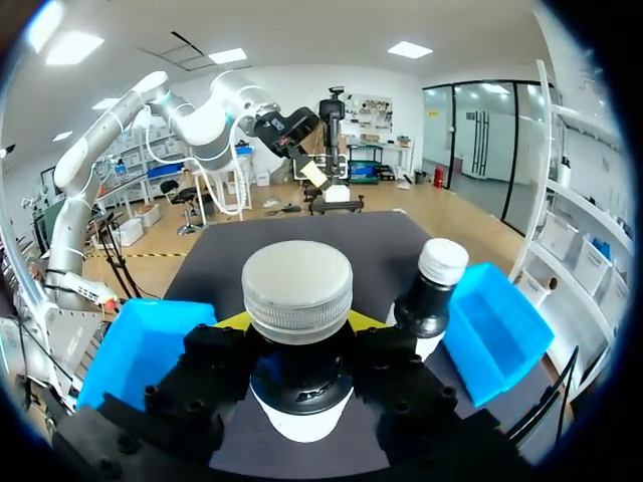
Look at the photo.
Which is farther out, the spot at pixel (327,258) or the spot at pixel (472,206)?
The spot at pixel (472,206)

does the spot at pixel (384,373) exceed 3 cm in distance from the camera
Yep

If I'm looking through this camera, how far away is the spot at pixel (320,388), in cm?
7.3 cm

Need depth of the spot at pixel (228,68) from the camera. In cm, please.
305.6 cm

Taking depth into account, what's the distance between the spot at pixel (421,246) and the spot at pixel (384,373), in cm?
52.9 cm

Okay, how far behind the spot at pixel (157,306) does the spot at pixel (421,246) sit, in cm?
26.8 cm

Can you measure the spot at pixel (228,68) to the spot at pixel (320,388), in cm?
480.4 cm

